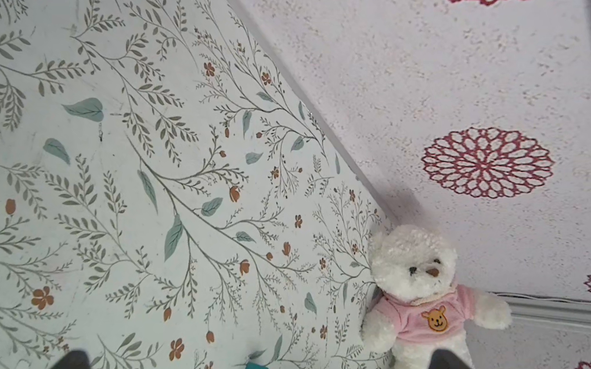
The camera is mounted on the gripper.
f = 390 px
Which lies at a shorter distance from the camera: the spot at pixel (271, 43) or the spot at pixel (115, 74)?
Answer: spot at pixel (115, 74)
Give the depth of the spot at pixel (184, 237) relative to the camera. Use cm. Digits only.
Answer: 37.1
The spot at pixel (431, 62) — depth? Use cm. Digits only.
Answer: 48.2
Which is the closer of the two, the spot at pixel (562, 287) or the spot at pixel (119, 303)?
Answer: spot at pixel (119, 303)
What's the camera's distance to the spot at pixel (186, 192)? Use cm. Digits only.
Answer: 37.6
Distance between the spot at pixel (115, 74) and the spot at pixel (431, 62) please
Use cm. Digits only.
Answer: 36.4
